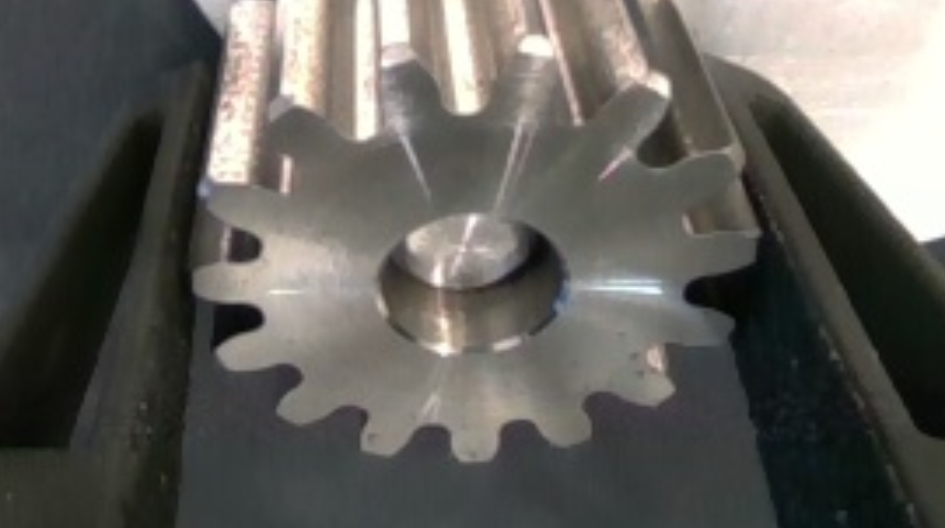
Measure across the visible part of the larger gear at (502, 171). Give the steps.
Real size ≈ 4.6 cm
Edges: (216, 140), (745, 198)
Size in pixels = √((745 - 216)² + (198 - 140)²) = 532 px
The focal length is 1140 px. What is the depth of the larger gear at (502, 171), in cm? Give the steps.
Depth = focal length × real size / size in pixels = 1140 × 4.6 / 532 = 9.9 cm
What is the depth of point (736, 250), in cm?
9.7
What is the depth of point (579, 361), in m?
0.106
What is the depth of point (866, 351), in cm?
8.1
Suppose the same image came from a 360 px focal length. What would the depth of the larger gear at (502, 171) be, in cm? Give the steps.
Depth = focal length × real size / size in pixels = 360 × 4.6 / 532 = 3.1 cm
